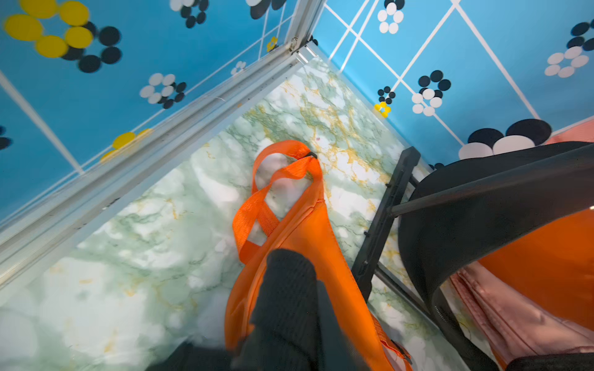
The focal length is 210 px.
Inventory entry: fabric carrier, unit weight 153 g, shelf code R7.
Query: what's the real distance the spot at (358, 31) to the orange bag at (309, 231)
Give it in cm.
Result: roughly 36.2 cm
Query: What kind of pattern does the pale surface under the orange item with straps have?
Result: Green and gold marbling
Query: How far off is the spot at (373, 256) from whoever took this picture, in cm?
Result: roughly 31.7 cm
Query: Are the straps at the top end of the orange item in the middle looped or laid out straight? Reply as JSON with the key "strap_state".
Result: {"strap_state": "looped"}
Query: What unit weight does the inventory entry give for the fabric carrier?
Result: The entry gives a unit weight of 153 g.
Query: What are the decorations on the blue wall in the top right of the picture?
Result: Flowers made of dots
